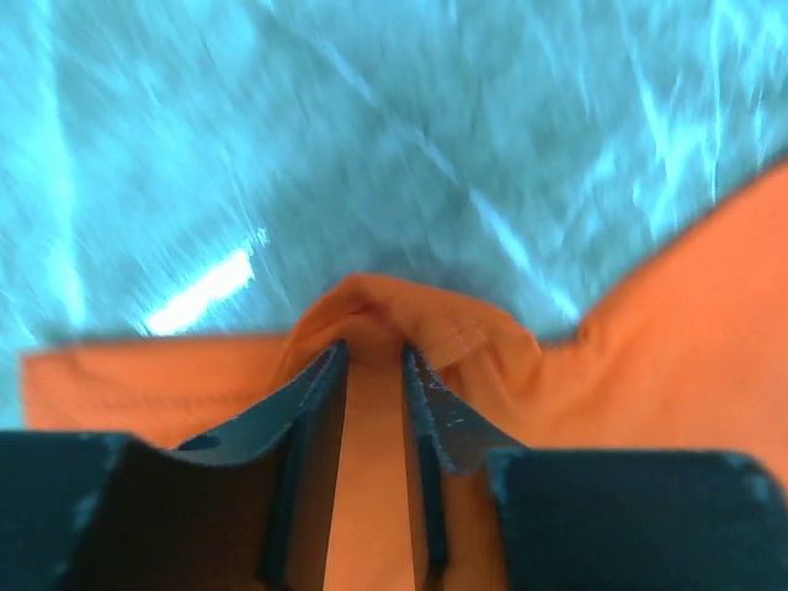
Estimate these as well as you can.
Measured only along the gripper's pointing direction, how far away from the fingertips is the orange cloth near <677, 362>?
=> 0.011 metres
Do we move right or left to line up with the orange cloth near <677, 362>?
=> right
